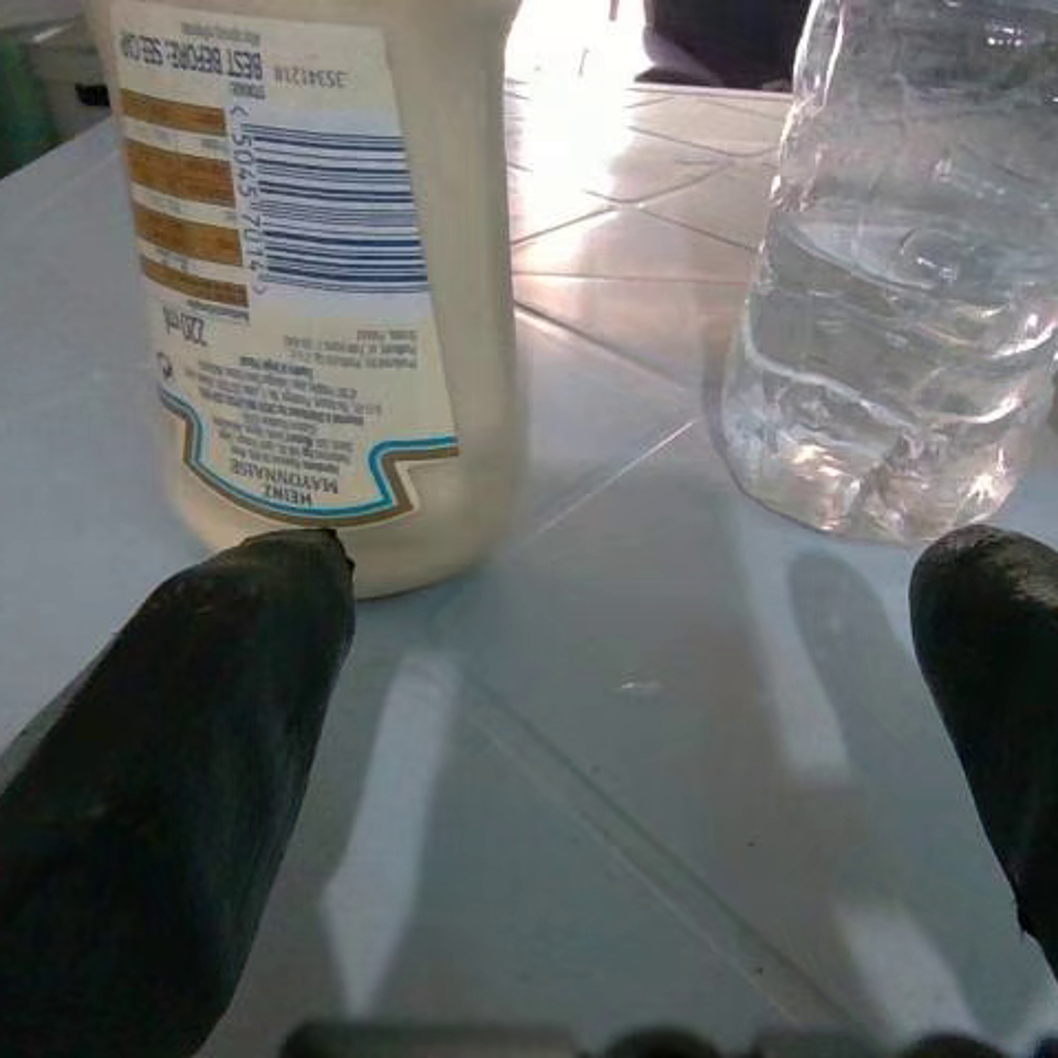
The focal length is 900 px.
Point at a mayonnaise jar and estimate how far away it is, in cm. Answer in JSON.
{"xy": [316, 276], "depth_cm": 10.9}
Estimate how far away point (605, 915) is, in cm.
10.5
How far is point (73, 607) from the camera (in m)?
0.138
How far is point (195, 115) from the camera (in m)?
0.101
